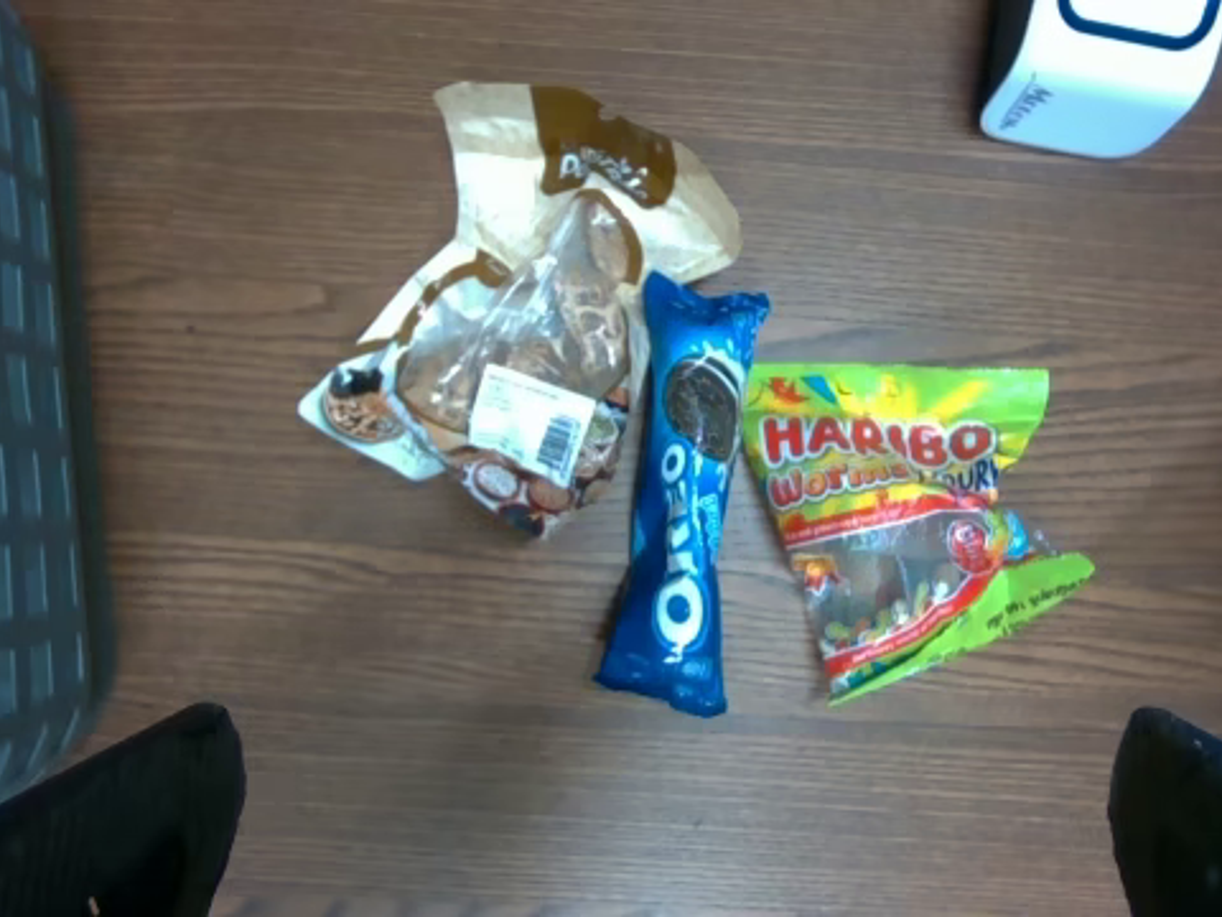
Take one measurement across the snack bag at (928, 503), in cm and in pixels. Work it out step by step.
Actual size ≈ 14.0 cm
Opposite edges: (881, 367), (977, 646)
Size in the image = sqrt((977 - 881)^2 + (646 - 367)^2) = 295 px
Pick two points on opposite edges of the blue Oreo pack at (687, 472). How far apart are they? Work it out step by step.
Actual size ≈ 18.2 cm
Opposite edges: (659, 700), (709, 298)
Size in the image = sqrt((709 - 659)^2 + (700 - 298)^2) = 405 px
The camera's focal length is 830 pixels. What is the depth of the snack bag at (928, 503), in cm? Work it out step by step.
Depth = focal length * actual size / size in the image = 830 * 14.0 / 295 = 39.4 cm
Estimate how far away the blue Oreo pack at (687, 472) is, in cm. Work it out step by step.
Depth = focal length * actual size / size in the image = 830 * 18.2 / 405 = 37.3 cm
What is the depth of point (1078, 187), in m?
0.429
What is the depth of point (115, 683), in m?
0.379
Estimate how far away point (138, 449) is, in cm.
38.8
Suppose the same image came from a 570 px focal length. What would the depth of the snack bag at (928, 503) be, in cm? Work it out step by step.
Depth = focal length * actual size / size in the image = 570 * 14.0 / 295 = 27.1 cm
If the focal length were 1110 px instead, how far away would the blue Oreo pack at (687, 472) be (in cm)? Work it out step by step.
Depth = focal length * actual size / size in the image = 1110 * 18.2 / 405 = 49.9 cm
